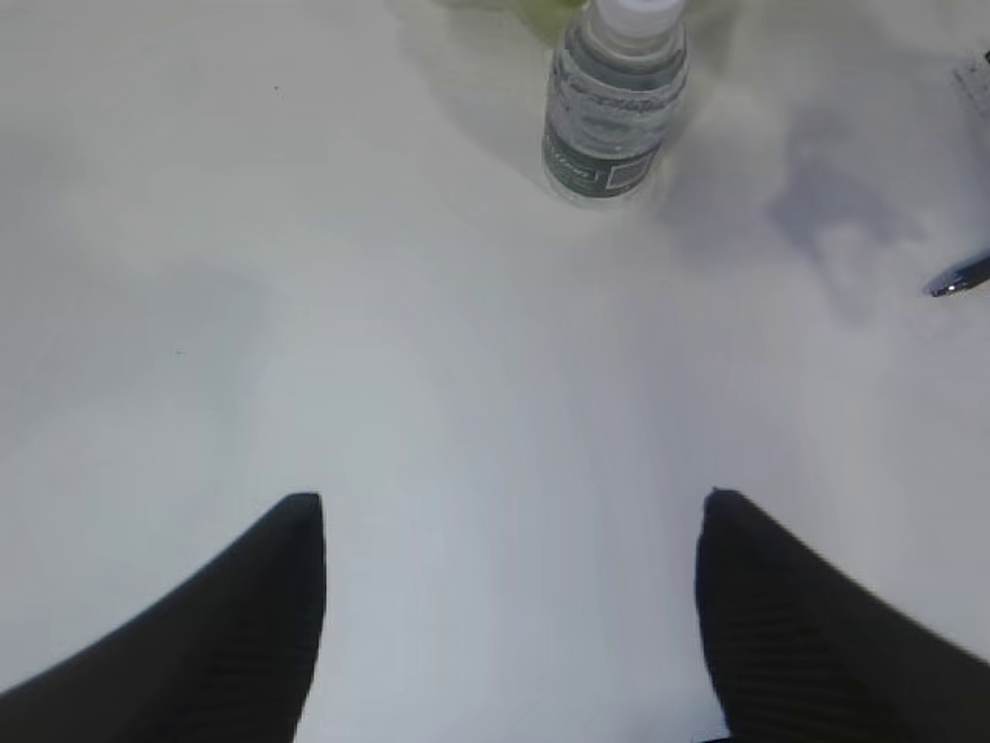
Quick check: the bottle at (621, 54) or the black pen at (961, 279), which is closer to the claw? bottle
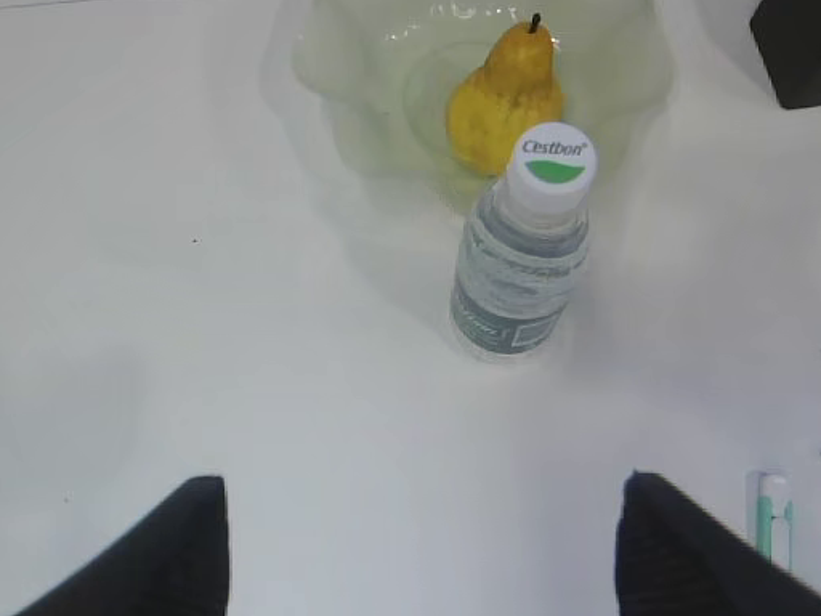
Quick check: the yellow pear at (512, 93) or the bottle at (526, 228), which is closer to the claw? bottle
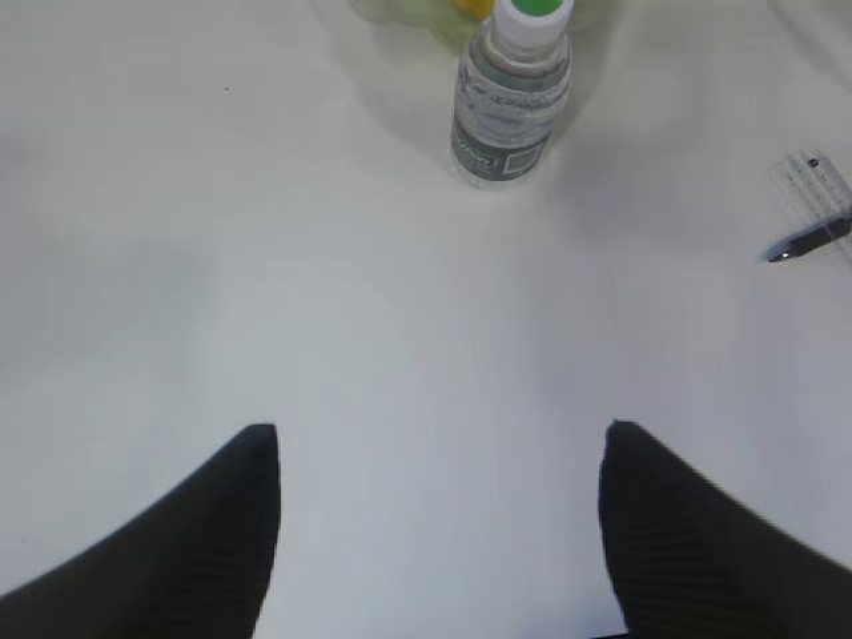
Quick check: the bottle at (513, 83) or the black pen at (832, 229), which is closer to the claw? bottle
